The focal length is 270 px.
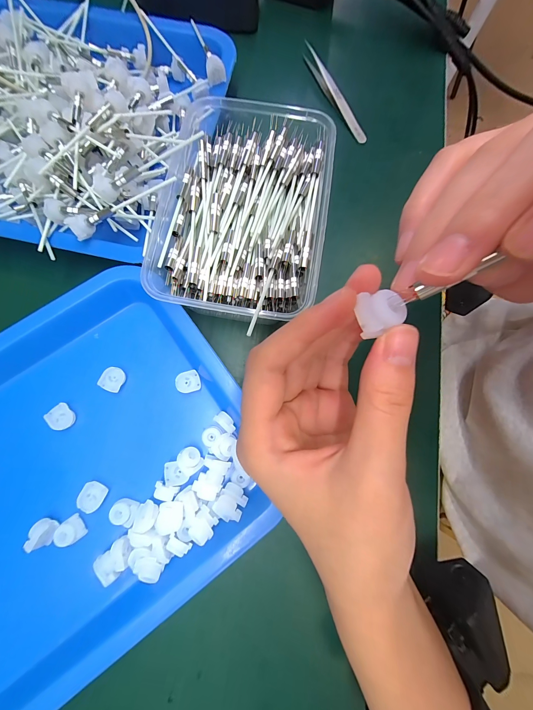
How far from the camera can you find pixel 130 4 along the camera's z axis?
0.249 metres

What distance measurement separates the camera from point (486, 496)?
0.303 meters

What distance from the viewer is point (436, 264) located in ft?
0.253

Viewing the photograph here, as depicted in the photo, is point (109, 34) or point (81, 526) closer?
point (81, 526)

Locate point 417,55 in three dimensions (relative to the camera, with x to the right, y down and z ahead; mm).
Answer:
(168, -335, 300)

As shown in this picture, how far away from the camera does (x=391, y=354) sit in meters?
0.092

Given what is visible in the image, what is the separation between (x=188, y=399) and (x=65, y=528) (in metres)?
0.121

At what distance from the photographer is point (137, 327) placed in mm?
220

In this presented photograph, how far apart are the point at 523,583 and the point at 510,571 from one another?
0.014 m

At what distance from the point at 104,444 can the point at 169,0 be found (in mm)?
457

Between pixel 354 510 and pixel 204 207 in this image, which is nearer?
pixel 354 510

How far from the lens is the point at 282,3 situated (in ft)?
1.032

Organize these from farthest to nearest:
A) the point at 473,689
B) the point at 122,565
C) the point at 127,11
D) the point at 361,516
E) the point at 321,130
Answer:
1. the point at 127,11
2. the point at 321,130
3. the point at 122,565
4. the point at 473,689
5. the point at 361,516

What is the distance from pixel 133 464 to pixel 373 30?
0.513 meters

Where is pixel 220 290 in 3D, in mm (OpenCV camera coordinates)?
(-35, -47, 194)

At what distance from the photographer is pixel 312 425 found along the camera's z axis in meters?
0.130

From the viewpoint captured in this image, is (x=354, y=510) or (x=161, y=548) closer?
(x=354, y=510)

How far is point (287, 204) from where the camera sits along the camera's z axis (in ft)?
0.671

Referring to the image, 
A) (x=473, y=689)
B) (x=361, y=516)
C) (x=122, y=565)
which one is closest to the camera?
(x=361, y=516)

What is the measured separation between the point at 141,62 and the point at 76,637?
491 mm

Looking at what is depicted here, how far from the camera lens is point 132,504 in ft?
0.624

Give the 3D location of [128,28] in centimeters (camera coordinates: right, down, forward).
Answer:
(-14.0, -32.7, 25.6)

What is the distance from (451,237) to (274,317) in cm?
10.3
